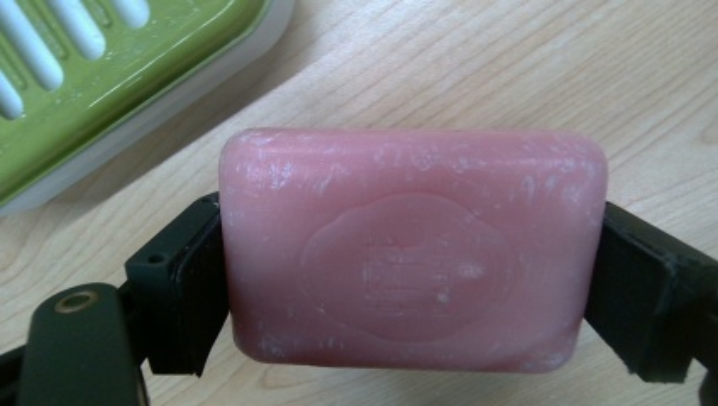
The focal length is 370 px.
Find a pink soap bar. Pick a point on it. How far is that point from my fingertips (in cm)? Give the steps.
Where the fingertips would meet: at (391, 209), depth ≈ 11.2 cm
Pink soap bar: at (414, 249), depth ≈ 6.5 cm
Ahead = object depth − fingertip depth = 6.5 − 11.2 = -4.7 cm
Right of the fingertips ≈ 0.0 cm
Down from the fingertips ≈ 0.6 cm
Distance = √(ahead² + right² + down²) = √((-4.7)² + 0.0² + 0.6²) = 4.7 cm
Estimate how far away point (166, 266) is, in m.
0.06
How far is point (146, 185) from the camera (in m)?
0.13
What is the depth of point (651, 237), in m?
0.07
